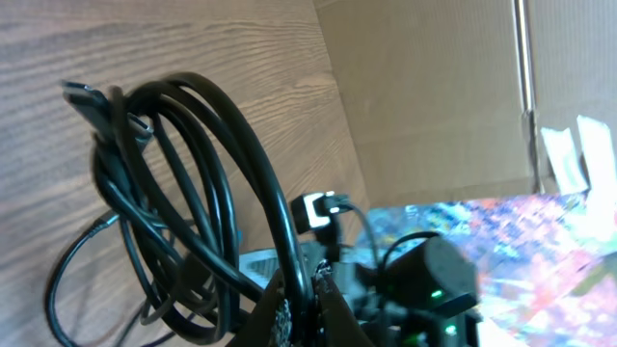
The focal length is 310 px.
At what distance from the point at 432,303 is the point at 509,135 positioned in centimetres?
65.3

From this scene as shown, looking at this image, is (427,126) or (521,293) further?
(521,293)

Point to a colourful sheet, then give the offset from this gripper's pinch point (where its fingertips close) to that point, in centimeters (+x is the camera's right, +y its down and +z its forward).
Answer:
[549,242], offset (65.7, 15.3, 75.1)

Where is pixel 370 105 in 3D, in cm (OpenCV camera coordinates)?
(17.0, -19.0, 87.0)

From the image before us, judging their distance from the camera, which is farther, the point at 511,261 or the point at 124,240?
the point at 511,261

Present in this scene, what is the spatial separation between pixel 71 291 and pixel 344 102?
76.9cm

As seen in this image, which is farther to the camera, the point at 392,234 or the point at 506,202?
the point at 392,234

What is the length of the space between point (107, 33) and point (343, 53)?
636 millimetres

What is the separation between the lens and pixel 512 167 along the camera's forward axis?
0.801 metres

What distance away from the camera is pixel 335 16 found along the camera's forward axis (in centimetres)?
80.7

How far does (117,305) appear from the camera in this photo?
0.275 m

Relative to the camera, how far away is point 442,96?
2.605 ft

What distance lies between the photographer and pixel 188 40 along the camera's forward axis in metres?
0.398

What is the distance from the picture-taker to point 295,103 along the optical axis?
0.635 m

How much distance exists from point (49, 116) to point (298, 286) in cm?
27.8

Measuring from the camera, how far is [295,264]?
78mm

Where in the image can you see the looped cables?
(174, 194)

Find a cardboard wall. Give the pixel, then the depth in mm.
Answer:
[434, 88], 792 mm

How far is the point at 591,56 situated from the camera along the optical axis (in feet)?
2.158

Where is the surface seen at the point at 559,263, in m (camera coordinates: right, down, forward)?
(0.694, 0.249, 0.860)
